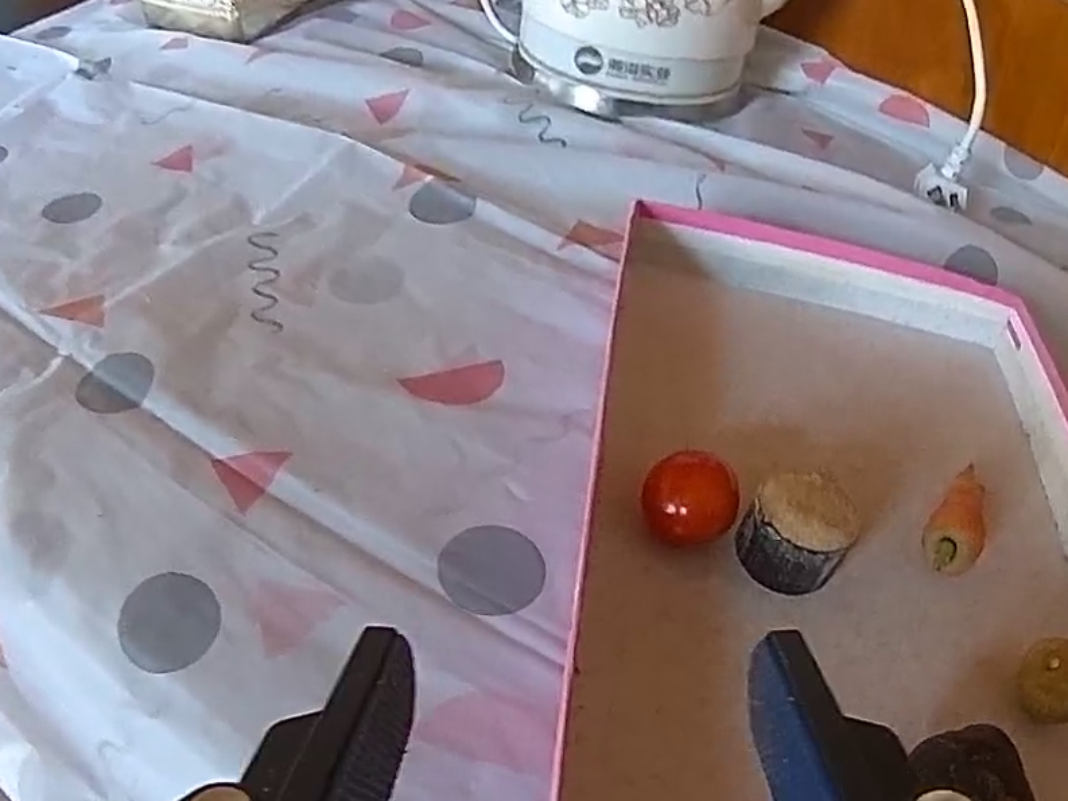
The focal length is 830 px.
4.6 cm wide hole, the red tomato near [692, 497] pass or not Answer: yes
